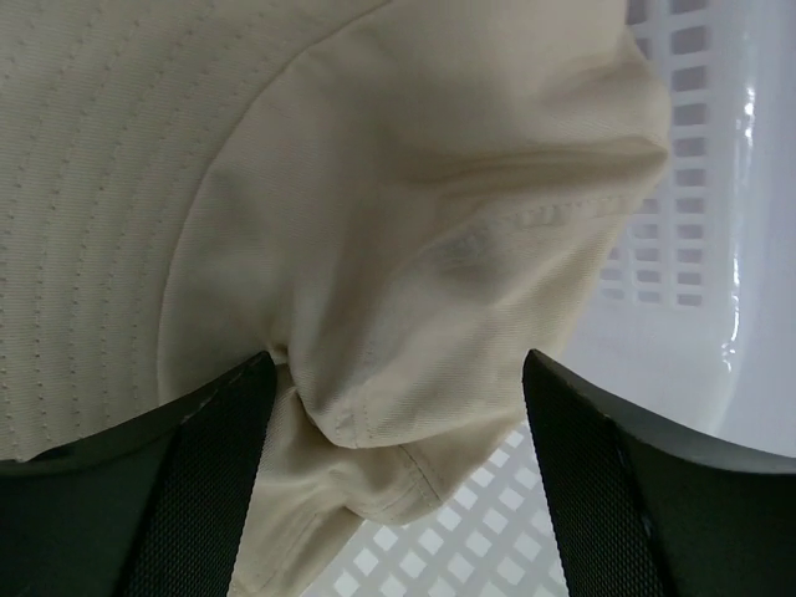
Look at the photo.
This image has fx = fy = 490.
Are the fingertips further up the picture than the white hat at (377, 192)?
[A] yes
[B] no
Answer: B
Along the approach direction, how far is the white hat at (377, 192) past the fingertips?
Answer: 1.4 cm
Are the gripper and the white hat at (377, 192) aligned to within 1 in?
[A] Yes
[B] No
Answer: B
